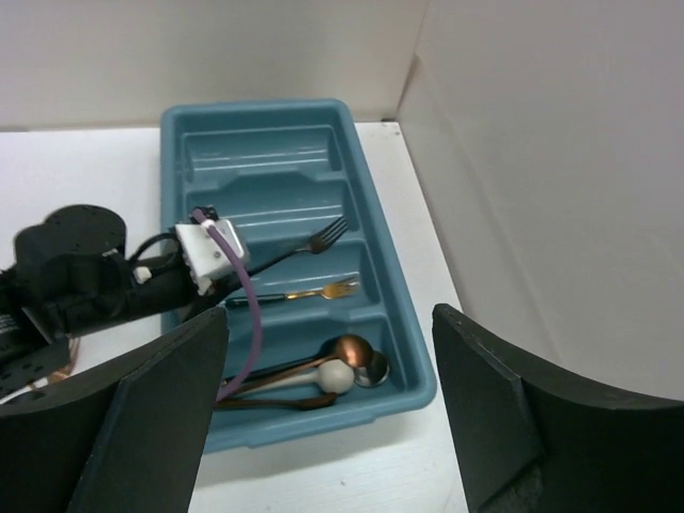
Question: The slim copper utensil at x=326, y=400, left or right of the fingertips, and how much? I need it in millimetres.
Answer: left: 15 mm

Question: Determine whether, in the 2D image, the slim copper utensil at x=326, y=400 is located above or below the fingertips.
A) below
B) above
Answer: A

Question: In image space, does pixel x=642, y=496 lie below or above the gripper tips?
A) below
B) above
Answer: A

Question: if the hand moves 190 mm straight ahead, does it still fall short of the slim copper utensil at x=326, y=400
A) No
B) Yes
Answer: A

